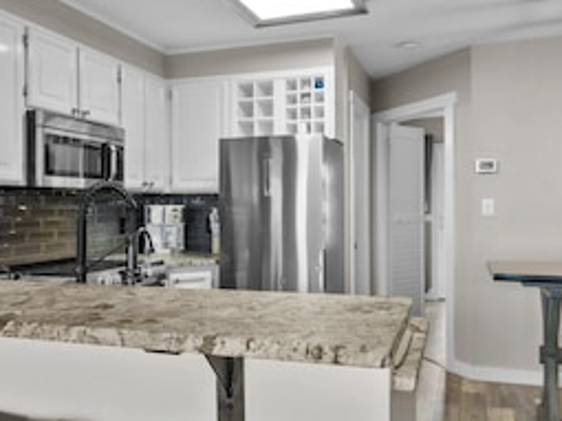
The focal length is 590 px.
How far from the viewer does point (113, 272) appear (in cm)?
339

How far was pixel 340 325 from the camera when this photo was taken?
3.25ft

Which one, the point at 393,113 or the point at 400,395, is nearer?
the point at 400,395

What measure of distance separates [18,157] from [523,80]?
3350 mm

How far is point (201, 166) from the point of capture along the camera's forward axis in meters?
4.22

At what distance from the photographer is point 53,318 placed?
0.98 m

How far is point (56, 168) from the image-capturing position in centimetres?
308

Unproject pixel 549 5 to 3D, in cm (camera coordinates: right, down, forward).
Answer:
(158, -121, 353)

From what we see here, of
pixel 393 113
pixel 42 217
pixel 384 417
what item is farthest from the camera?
pixel 393 113

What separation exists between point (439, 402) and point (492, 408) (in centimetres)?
32

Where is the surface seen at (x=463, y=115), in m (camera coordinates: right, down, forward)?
(1.35, -0.70, 4.42)

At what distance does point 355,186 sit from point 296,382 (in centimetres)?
394

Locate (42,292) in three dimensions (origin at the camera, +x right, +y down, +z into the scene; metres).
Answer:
(-0.53, 0.18, 1.30)

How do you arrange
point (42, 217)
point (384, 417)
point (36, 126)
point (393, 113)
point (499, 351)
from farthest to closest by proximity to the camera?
point (393, 113), point (499, 351), point (42, 217), point (36, 126), point (384, 417)

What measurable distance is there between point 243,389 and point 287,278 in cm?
231

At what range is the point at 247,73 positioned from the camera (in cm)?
416

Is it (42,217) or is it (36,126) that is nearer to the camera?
(36,126)

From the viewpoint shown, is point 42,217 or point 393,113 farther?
point 393,113

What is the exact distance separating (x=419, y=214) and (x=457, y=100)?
2.10 m

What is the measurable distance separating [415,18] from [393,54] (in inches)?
35.7

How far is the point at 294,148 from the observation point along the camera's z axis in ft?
11.6

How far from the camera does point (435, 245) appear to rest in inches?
358

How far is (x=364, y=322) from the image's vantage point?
3.34 ft
